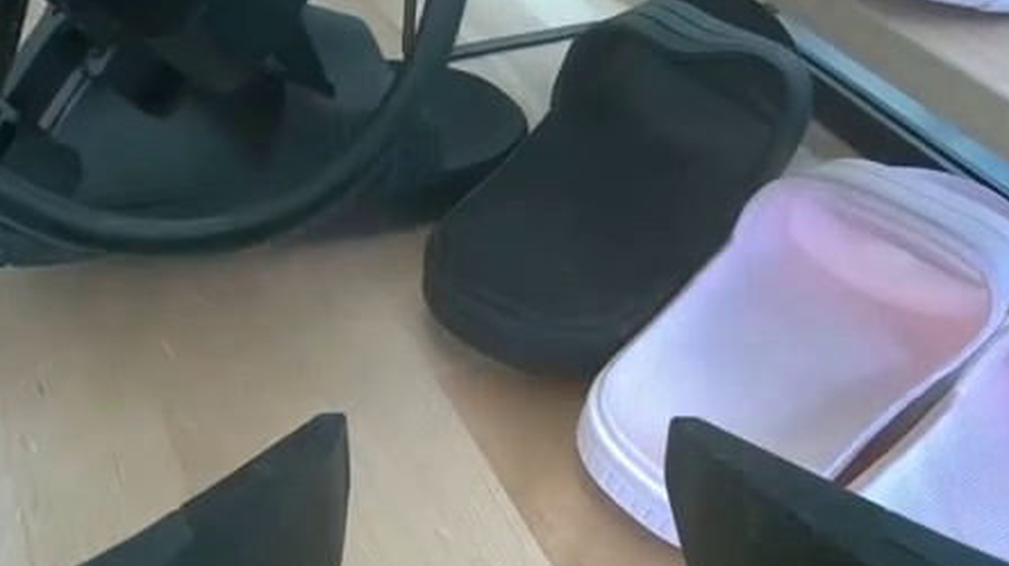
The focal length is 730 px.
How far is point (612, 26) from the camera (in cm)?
35.0
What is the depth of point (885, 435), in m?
0.259
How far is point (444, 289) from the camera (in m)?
0.282
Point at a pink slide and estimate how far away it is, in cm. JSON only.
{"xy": [848, 301], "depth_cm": 29.6}
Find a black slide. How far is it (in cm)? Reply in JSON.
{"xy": [576, 242], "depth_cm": 30.1}
